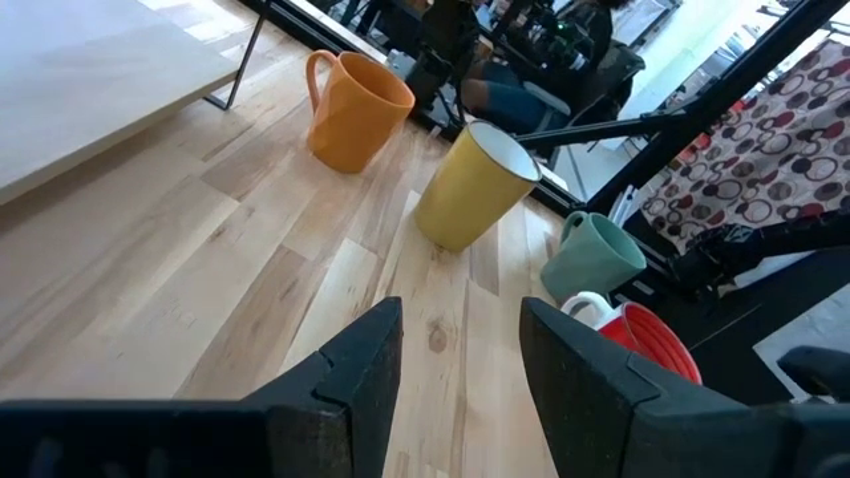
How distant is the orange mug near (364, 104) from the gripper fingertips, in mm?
341 mm.

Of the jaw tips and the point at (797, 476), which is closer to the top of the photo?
The jaw tips.

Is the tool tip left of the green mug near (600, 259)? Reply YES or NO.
YES.

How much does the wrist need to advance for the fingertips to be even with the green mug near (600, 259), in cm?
36 cm.

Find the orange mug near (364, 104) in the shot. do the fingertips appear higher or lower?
Lower.

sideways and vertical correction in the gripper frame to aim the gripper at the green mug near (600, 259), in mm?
186 mm to the right / 129 mm down.

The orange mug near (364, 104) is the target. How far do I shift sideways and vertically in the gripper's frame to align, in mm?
71 mm to the left / 40 mm up.

